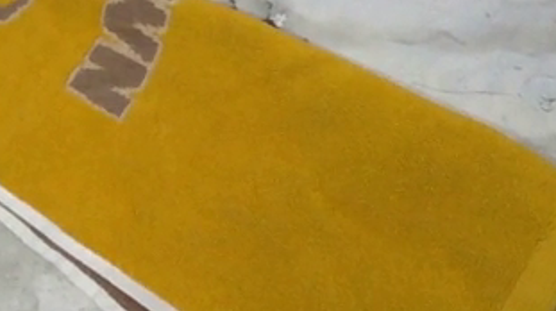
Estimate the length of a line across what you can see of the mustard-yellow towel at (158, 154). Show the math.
True size ≈ 12.5 cm
Opposite edges: (85, 277), (242, 15)
Size in the image = √((242 - 85)² + (277 - 15)²) = 305 px
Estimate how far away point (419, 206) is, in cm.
25.8
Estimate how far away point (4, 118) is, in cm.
36.4
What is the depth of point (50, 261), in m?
0.342
